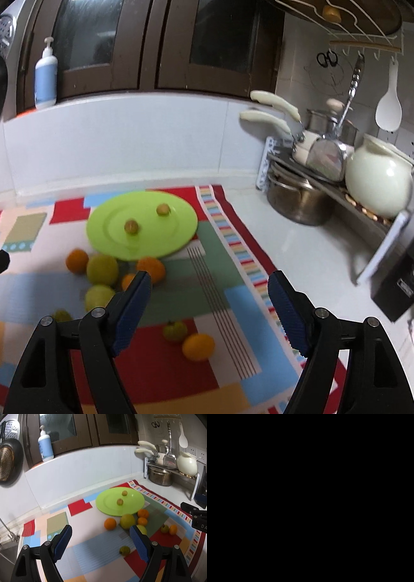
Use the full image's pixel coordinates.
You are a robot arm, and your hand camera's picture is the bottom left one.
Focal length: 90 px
1. How distant is the soap pump bottle located at [45, 447] from the surface at [112, 481]? Tell me briefly.
15.7 inches or so.
2. I'm wondering how far the lime-green plate located at [109, 504] is from the small green fruit located at [124, 550]. Tell me briefly.
8.8 inches
3. distance camera the small green fruit located at [124, 550]
Tell me briefly.
The small green fruit located at [124, 550] sits about 7.1 inches away.
